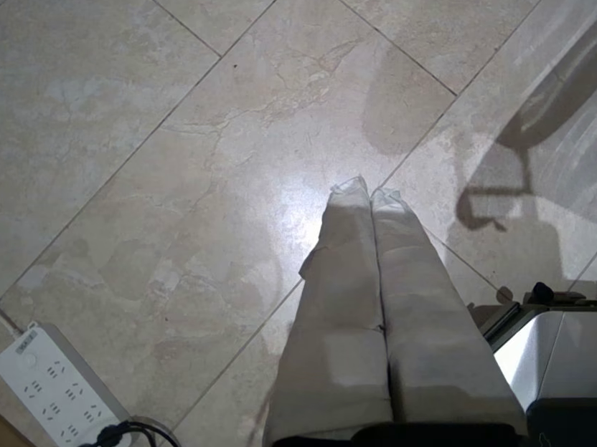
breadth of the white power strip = 10.7 cm
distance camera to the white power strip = 69.9 cm
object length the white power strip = 19.0 cm
